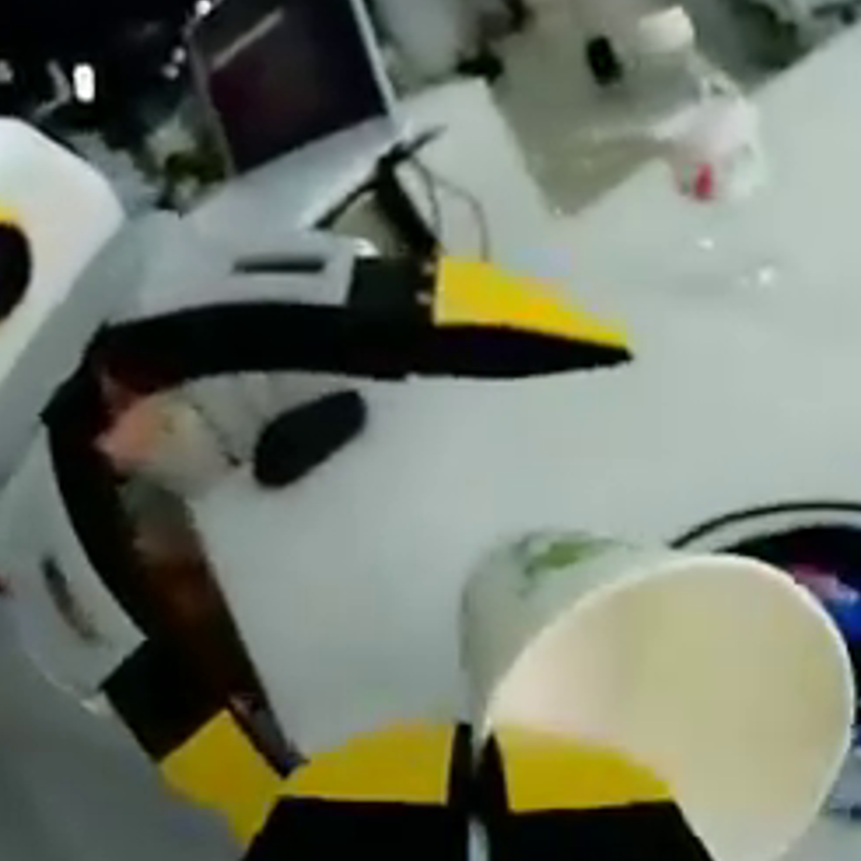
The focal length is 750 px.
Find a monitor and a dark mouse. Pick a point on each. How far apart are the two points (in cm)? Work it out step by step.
Monitor: at (285, 33), depth: about 68.1 cm
Dark mouse: at (302, 435), depth: about 52.4 cm
Difference across the image: about 41.1 cm
Depth difference = 68.1 - 52.4 = 15.7 cm
Straight-line distance = sqrt(difference across the image^2 + depth difference^2) = sqrt(41.1^2 + 15.7^2) = 44.0 cm
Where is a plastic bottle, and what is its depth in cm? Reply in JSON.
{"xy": [712, 155], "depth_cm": 39.2}
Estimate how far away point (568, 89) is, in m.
4.541
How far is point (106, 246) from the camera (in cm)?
15.5
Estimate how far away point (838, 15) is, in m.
2.270
